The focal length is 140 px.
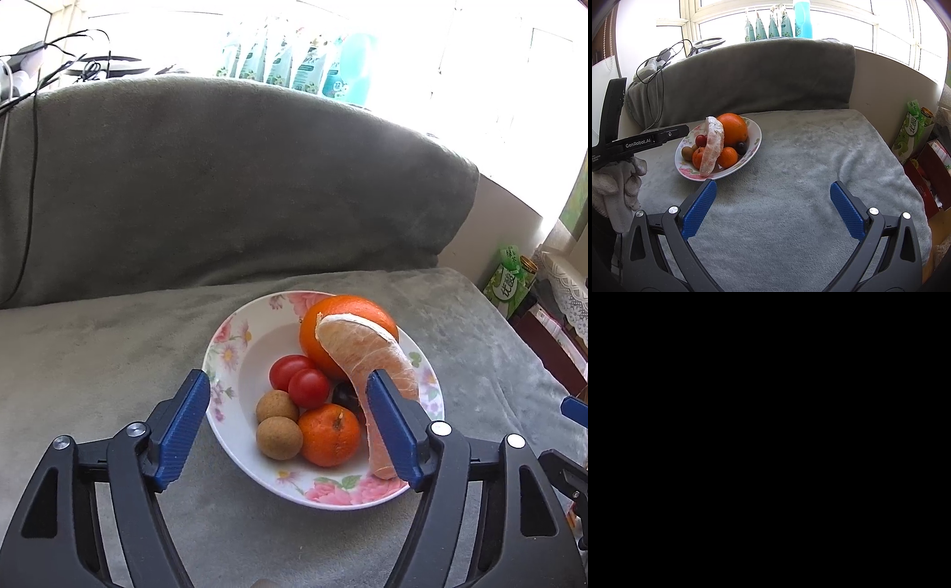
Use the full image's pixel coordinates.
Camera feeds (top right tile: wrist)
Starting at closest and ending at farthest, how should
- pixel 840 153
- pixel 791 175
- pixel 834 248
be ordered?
1. pixel 834 248
2. pixel 791 175
3. pixel 840 153

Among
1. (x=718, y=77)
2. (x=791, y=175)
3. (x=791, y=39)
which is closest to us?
(x=791, y=175)

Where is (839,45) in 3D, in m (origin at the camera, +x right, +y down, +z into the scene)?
(0.176, -0.252, 0.266)

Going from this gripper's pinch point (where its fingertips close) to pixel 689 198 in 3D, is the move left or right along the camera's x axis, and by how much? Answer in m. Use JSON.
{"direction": "left", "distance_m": 0.057}

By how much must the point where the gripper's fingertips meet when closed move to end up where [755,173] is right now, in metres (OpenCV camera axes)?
(-0.029, 0.014, 0.093)

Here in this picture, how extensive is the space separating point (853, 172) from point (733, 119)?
0.229m

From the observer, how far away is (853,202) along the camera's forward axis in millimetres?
72

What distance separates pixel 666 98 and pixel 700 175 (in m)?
0.341

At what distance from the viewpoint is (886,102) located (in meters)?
0.375

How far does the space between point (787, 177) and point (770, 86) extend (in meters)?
0.248

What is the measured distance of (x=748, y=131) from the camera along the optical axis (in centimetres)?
27.9

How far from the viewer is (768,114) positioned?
1.186ft

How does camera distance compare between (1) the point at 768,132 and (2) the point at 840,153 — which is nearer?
(2) the point at 840,153

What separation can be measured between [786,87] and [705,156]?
0.891ft

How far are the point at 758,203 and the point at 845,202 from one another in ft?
0.431

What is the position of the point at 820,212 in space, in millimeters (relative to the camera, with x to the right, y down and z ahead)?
(64, 92, 157)

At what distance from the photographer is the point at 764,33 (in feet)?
1.789

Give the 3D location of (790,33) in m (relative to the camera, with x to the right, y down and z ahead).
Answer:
(0.090, -0.537, 0.531)

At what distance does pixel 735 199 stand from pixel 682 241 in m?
0.152

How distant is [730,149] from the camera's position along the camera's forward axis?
0.223m

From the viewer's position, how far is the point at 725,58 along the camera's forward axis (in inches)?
11.53

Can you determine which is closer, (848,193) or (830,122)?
(848,193)

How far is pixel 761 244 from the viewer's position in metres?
0.132

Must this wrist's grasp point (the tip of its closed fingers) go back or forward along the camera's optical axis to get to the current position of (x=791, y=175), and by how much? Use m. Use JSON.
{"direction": "forward", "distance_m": 0.083}

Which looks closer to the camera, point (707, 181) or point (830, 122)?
point (707, 181)

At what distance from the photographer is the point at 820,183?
19.3 centimetres

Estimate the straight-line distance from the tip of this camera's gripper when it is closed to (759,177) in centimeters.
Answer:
9.0
